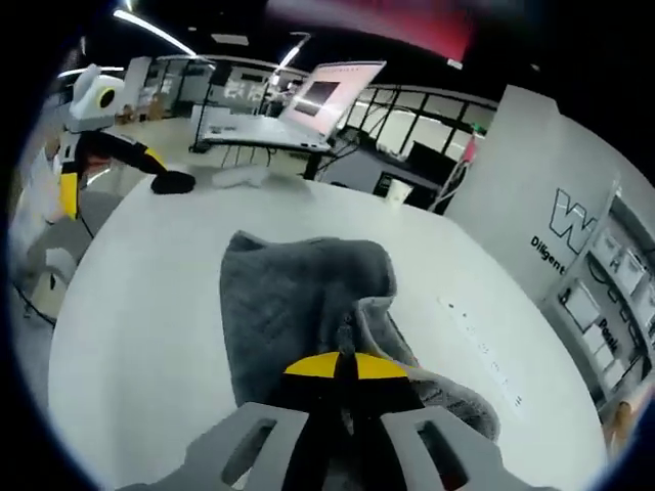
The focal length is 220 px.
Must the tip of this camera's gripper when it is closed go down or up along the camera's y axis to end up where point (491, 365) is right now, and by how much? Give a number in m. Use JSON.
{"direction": "down", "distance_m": 0.126}

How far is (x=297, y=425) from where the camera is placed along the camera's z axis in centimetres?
4.9

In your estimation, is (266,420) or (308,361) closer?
(266,420)

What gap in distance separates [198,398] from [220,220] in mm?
298

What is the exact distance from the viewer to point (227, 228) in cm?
33.3

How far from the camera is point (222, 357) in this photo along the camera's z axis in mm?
167

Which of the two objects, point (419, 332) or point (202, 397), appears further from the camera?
point (419, 332)

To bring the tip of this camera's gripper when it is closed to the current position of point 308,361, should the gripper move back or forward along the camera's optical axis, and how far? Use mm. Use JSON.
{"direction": "back", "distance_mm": 31}

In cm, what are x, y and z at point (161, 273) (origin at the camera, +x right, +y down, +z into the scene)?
(-22.3, 2.8, 21.1)

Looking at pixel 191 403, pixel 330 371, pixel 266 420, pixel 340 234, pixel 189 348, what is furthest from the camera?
pixel 340 234

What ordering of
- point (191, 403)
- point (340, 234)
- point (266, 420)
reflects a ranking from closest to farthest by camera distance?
point (266, 420) < point (191, 403) < point (340, 234)

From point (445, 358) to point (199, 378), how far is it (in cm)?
29.1

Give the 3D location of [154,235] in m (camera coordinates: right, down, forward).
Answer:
(-0.287, -0.025, 0.254)

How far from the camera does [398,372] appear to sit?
0.274 ft

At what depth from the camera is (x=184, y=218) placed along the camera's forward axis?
1.034 ft

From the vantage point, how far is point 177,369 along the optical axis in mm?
136

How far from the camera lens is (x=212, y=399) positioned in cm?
13.0

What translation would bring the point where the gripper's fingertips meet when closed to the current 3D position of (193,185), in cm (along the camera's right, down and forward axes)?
(-33.9, -20.9, 28.0)

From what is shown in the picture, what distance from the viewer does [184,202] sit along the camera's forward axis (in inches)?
13.96

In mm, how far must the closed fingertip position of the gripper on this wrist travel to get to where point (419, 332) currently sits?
186

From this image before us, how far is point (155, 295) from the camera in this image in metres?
0.184

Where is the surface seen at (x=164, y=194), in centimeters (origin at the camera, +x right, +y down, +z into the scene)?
(-37.2, -12.4, 35.1)

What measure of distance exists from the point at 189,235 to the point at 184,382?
231 mm

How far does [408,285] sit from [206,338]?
1.028 ft

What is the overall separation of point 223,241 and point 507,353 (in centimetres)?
52.9

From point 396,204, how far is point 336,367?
2.313 feet
